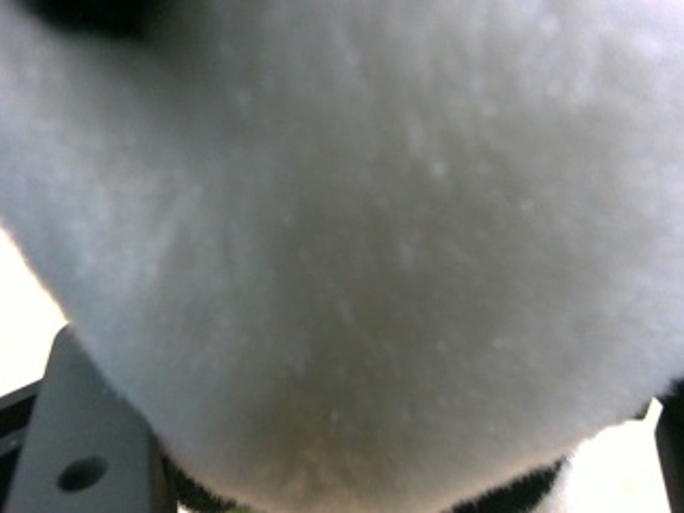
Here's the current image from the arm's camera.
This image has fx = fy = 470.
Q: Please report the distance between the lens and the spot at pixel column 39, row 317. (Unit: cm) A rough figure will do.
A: approx. 30 centimetres
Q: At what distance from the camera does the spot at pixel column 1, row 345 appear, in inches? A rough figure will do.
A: approx. 11 inches
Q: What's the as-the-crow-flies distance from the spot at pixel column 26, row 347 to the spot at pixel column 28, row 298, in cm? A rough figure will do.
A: approx. 5 centimetres
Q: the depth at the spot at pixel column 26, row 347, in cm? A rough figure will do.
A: approx. 28 centimetres
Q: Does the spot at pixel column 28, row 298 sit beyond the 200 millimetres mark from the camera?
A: yep
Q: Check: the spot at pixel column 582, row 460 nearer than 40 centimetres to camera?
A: yep
